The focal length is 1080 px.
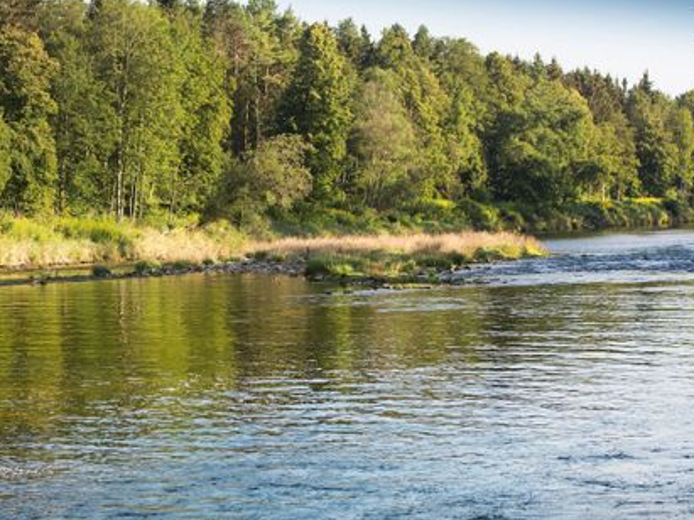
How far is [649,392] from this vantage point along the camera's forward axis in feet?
59.7

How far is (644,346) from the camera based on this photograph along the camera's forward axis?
24264 mm

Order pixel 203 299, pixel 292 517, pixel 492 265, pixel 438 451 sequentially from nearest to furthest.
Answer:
pixel 292 517 → pixel 438 451 → pixel 203 299 → pixel 492 265

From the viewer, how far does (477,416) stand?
638 inches

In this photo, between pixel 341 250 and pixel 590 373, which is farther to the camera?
pixel 341 250

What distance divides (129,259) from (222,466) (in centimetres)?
5173

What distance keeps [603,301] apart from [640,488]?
24365 mm

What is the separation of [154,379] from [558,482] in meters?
9.70

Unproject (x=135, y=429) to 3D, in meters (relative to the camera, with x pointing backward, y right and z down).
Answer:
(-15.20, -2.99, 2.41)

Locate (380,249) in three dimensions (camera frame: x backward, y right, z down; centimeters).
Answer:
(-6043, 188, -61)

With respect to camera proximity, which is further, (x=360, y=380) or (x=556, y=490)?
(x=360, y=380)

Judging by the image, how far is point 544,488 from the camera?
39.1 ft

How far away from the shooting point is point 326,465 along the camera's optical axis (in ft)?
43.0

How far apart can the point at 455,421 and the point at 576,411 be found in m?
2.05

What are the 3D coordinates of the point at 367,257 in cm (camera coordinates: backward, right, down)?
(-5442, 101, -13)

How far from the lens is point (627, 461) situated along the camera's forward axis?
13.2 meters

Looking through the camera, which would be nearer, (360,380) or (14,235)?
(360,380)

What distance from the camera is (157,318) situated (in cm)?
3131

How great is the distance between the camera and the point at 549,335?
26.7m

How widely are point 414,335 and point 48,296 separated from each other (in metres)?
17.8

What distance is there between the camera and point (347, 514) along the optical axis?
11.0 metres

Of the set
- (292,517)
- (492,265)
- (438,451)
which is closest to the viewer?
(292,517)

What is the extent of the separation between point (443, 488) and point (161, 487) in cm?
314
